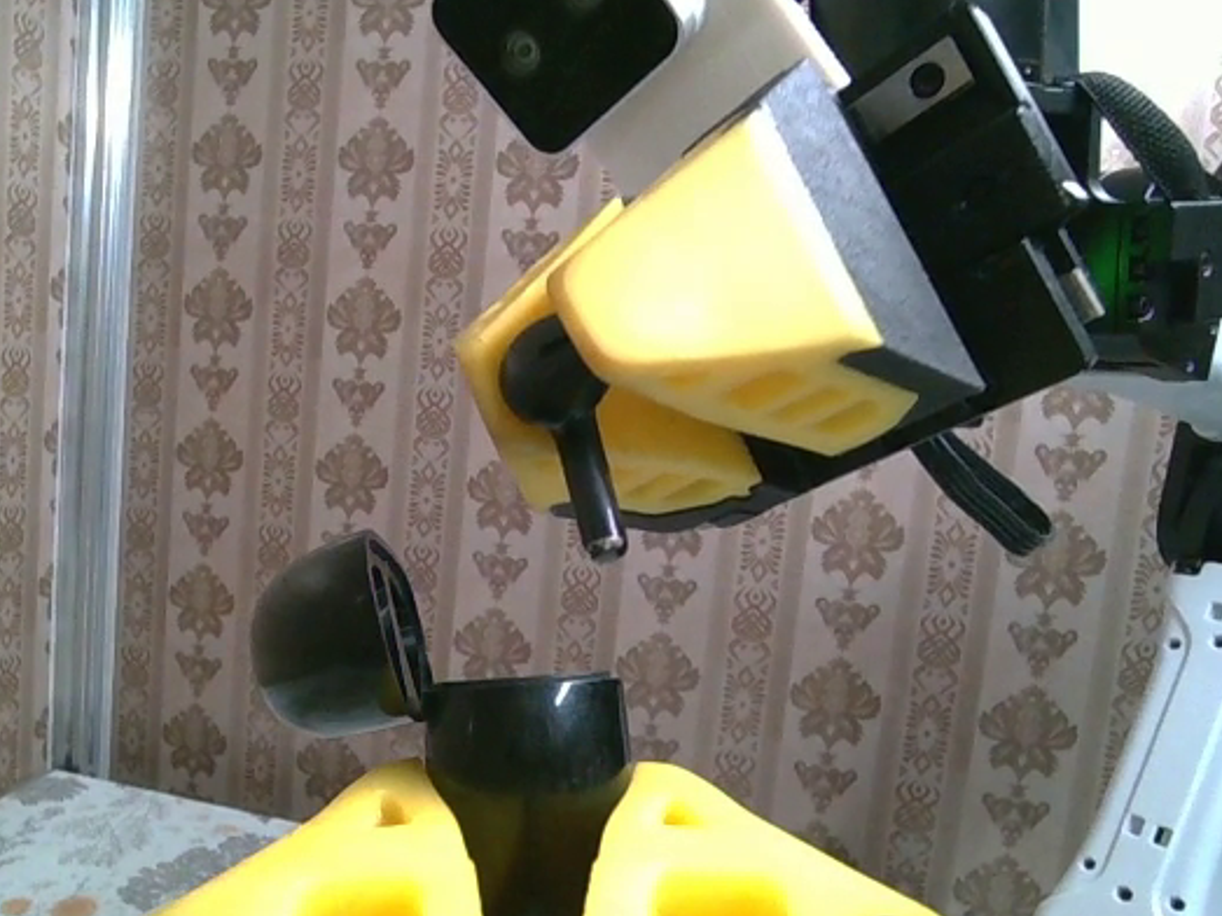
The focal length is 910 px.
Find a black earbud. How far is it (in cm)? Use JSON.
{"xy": [550, 389], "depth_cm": 12.0}
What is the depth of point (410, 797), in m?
0.08
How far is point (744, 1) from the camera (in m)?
0.18
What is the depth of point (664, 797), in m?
0.08
